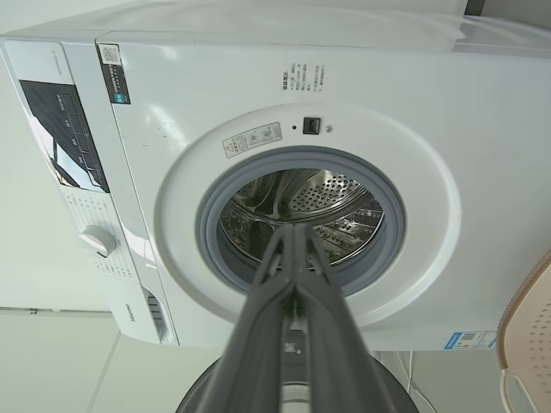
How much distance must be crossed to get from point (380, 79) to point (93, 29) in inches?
13.66

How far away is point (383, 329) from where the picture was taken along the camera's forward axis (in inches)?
26.41

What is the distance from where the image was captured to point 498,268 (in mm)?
562

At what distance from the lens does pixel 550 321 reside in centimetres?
50.4

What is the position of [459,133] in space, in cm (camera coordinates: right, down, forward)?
(23.8, -9.4, 41.8)

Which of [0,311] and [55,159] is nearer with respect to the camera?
[55,159]

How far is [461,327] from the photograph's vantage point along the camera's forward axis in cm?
67.1

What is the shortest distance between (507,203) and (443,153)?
151 millimetres

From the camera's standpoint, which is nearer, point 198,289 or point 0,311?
point 198,289

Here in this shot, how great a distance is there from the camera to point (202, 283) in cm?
62.2

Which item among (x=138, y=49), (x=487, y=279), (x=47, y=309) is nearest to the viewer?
(x=138, y=49)

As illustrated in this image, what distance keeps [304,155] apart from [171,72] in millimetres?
194

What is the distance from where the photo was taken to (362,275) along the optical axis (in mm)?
613

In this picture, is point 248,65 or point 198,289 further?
point 198,289

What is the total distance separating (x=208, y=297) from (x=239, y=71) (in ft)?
1.44

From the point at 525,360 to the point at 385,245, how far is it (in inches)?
11.72

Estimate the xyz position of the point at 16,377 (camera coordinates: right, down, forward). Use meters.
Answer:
(-1.085, 0.715, 1.355)

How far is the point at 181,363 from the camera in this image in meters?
1.37

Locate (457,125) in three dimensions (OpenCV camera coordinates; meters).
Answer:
(0.231, -0.103, 0.411)

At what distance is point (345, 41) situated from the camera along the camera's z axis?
38.2 cm

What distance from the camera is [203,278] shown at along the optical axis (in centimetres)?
61.5

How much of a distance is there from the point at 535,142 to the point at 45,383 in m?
1.77

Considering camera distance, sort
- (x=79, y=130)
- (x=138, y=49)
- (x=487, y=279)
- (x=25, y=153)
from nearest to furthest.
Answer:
1. (x=138, y=49)
2. (x=79, y=130)
3. (x=487, y=279)
4. (x=25, y=153)
